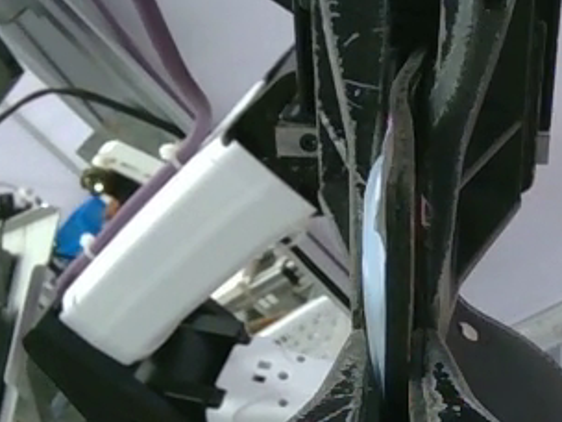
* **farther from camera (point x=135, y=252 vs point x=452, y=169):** Point x=135, y=252.
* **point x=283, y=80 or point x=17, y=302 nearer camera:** Point x=283, y=80.
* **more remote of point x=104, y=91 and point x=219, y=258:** Point x=104, y=91.
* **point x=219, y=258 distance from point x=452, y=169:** 10 inches.
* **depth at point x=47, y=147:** 151 inches.
